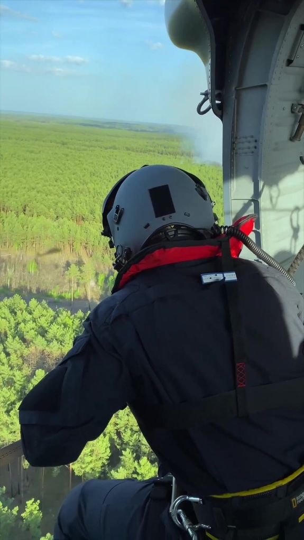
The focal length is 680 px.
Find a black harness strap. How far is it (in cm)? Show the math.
Location: (235, 328)
Edge pixels: (227, 238), (245, 415)
Span in pixels = sqrt((245 - 227)^2 + (415 - 238)^2) = 178 px
Actual span: about 36.3 cm
Depth = focal length * actual span / span in pixels = 680 * 36.3 / 178 = 138.7 cm
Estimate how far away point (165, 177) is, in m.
1.636
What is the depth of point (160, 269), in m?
1.453
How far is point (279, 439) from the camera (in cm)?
141.7
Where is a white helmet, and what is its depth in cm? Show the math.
Location: (154, 207)
Edge pixels: (103, 226), (204, 187)
Span in pixels = sqrt((204 - 103)^2 + (226 - 187)^2) = 108 px
Actual span: about 26.0 cm
Depth = focal length * actual span / span in pixels = 680 * 26.0 / 108 = 163.7 cm
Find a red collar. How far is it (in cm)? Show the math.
Location: (184, 254)
Edge pixels: (121, 276), (252, 230)
Span in pixels = sqrt((252 - 121)^2 + (276 - 230)^2) = 139 px
Actual span: about 29.6 cm
Depth = focal length * actual span / span in pixels = 680 * 29.6 / 139 = 144.8 cm
